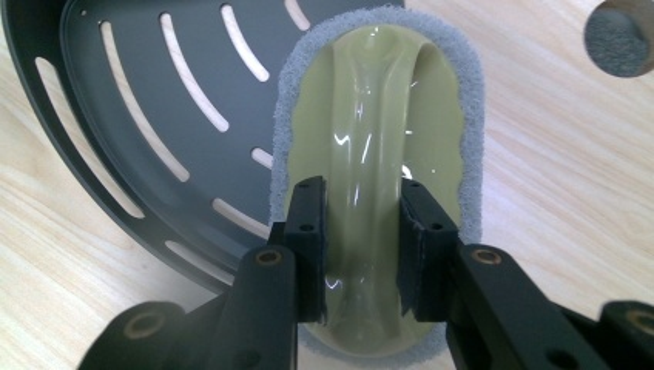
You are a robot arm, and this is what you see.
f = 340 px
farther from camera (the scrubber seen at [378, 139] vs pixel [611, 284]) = pixel [611, 284]
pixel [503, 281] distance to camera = 6.4 cm
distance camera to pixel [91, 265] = 21.9 cm
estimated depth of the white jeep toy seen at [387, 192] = white jeep toy not found
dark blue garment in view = no
